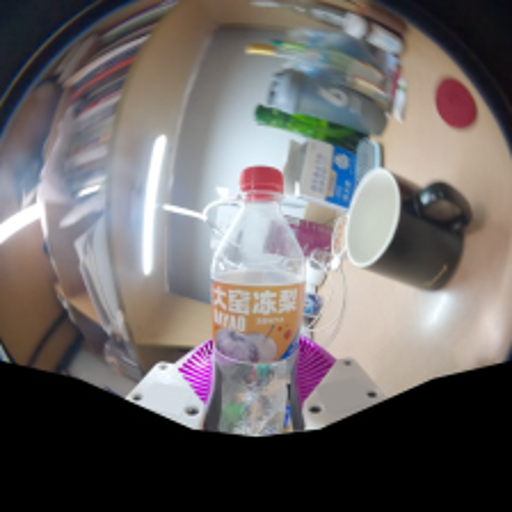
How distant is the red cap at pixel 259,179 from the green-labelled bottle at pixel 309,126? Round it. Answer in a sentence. The distance separating the green-labelled bottle at pixel 309,126 and the red cap at pixel 259,179 is roughly 0.37 m.
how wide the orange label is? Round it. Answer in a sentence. The width across the orange label works out to 0.04 m.
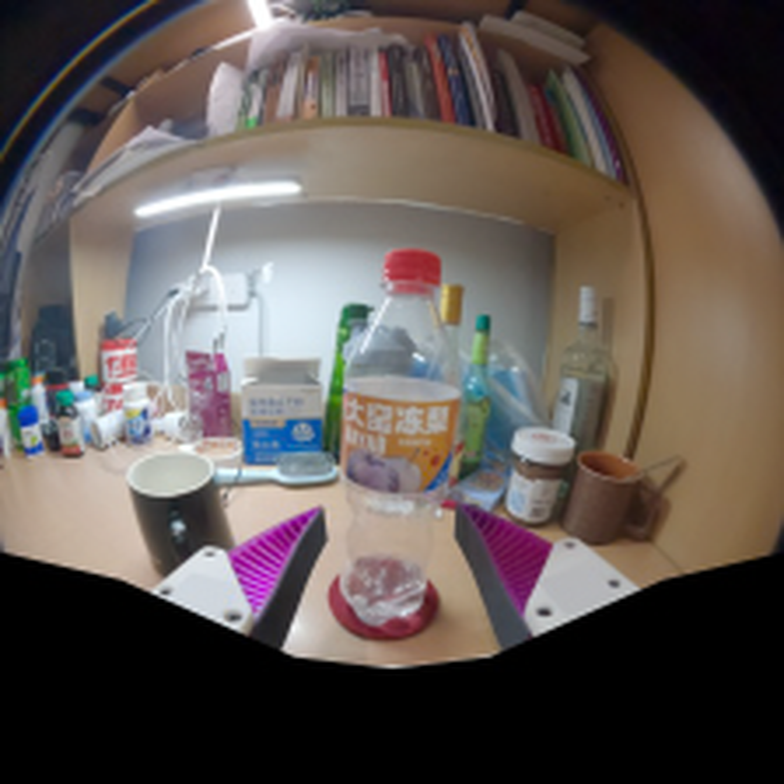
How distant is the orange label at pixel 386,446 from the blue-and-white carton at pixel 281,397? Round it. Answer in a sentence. The distance separating the blue-and-white carton at pixel 281,397 and the orange label at pixel 386,446 is roughly 0.34 m.
